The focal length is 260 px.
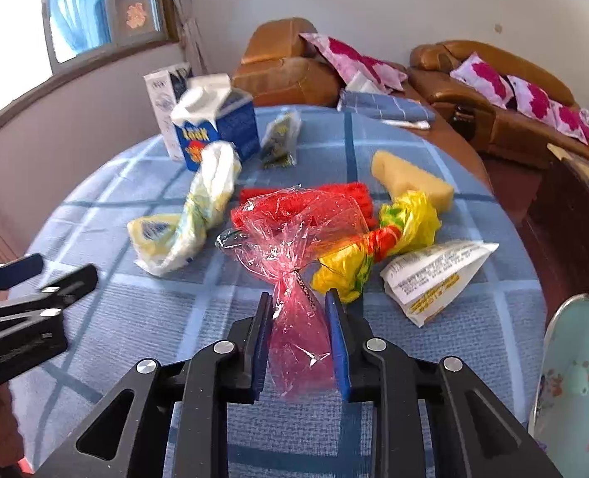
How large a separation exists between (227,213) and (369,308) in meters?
0.149

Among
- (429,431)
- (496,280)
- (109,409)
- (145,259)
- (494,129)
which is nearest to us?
(109,409)

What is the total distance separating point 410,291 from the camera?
0.142 m

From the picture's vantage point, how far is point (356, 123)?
1.105 feet

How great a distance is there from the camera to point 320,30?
5.683 feet

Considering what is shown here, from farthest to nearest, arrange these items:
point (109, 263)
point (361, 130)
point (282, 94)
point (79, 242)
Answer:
1. point (282, 94)
2. point (361, 130)
3. point (79, 242)
4. point (109, 263)

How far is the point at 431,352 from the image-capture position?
0.410ft

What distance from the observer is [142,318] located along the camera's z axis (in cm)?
16.1

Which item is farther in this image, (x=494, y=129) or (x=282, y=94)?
(x=494, y=129)

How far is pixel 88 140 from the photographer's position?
1067 mm

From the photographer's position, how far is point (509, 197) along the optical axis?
1.137 metres

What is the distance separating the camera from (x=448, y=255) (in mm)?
148

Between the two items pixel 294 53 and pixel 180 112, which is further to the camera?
pixel 294 53

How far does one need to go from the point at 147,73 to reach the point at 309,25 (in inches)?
48.10

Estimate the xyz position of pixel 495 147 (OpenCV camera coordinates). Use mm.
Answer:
(1399, -628, 1306)

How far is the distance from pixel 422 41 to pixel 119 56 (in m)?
2.458

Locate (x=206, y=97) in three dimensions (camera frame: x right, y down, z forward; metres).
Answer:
(-0.092, -0.147, 0.228)

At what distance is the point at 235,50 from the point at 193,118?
2396 mm

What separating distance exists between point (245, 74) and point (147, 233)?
1037 millimetres

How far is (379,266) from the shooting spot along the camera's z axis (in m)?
0.176

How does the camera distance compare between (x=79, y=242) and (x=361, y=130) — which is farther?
(x=361, y=130)

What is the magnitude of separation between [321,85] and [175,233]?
103.6 cm

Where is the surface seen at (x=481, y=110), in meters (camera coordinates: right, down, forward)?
(1.203, -0.819, 1.176)
